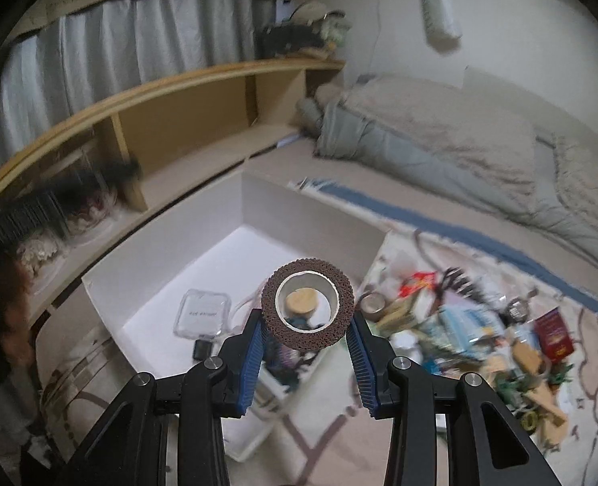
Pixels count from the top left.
Give the depth of the point at (385, 415) relative to the camera. Measure in inches. Reply in plain English.
About 2.3 inches.
Is the point at (377, 383) farther from the camera than the point at (311, 343), or is it the other way around? Reply in plain English.
Farther: the point at (311, 343)
How much farther off is the point at (152, 290) than the point at (278, 330)? Measure in inches. Reply in plain English.
Just about 5.7 inches.
How far is the point at (240, 367) from where the picture was taken? Measure in inches. Reply in plain English.
Maybe 2.8 inches.
how far away is the point at (346, 300) from the camera in this shot
Measure in inches. Reply in plain English.
The depth is 4.1 inches.
